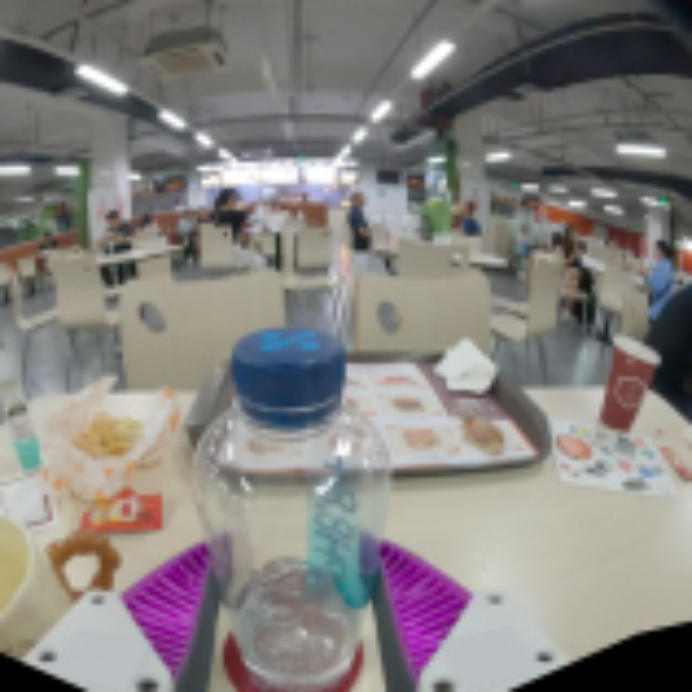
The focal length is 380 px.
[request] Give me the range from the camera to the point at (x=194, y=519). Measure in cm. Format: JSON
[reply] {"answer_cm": 29.1}
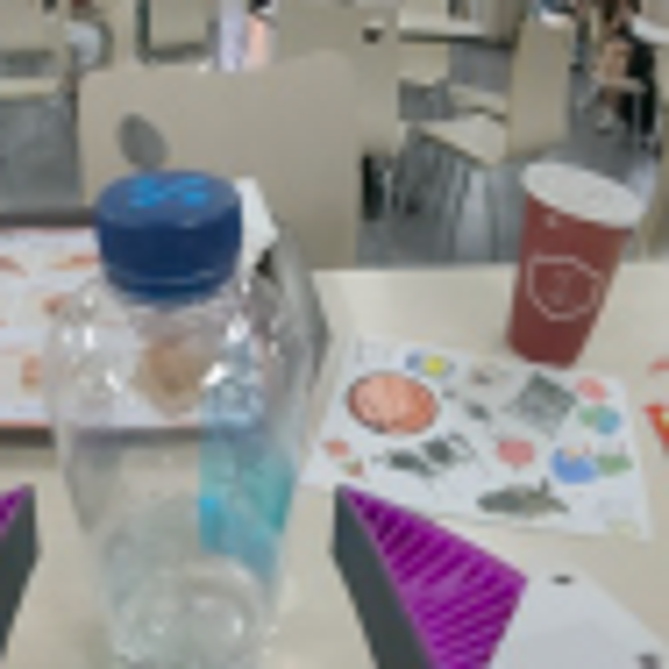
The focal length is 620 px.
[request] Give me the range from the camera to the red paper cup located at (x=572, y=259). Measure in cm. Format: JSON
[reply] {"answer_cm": 38.4}
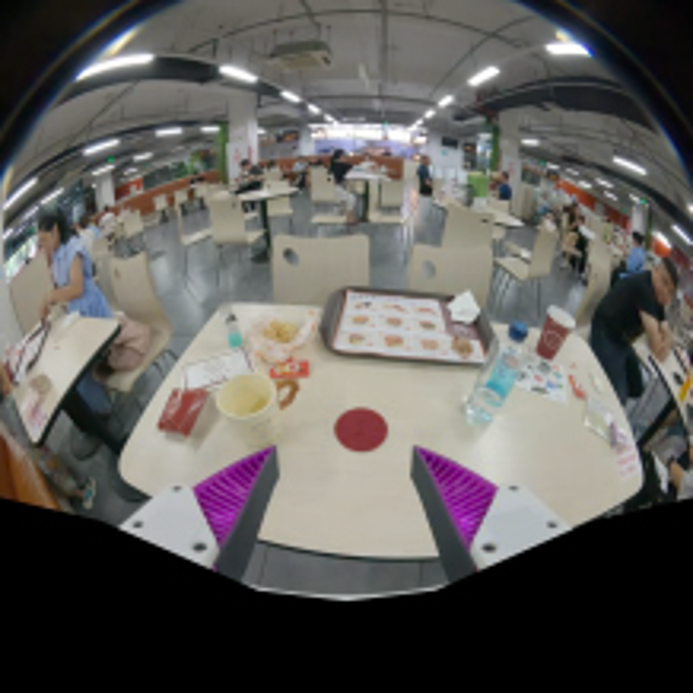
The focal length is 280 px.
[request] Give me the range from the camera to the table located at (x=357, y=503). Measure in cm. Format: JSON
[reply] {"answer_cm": 36.1}
